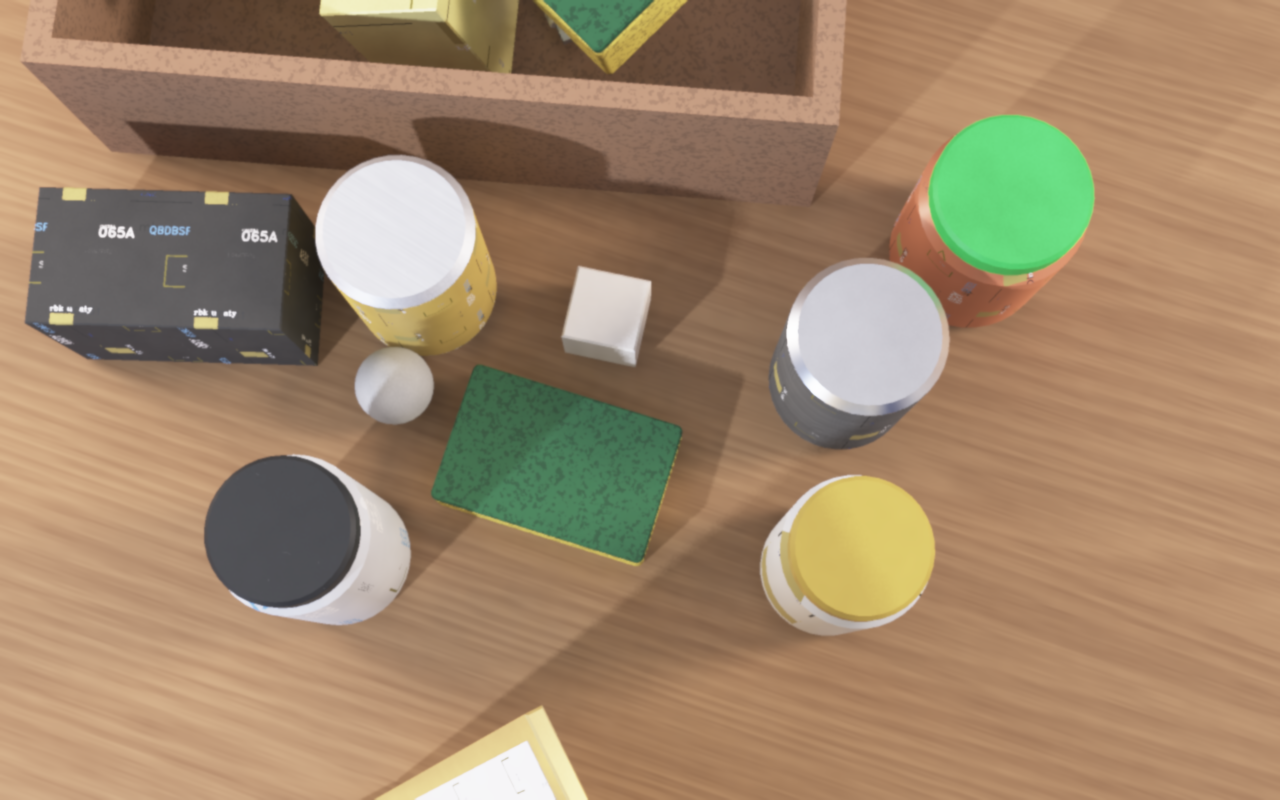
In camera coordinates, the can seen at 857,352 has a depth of 66.9 centimetres.
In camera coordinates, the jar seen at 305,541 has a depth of 62.4 centimetres.
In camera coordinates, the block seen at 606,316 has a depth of 74.6 centimetres.
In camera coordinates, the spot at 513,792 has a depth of 57.7 centimetres.
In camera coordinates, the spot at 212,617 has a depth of 75.6 centimetres.
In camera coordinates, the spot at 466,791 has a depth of 61.8 centimetres.
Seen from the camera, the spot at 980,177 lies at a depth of 68.4 centimetres.
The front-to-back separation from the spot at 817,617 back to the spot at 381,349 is 10.8 centimetres.
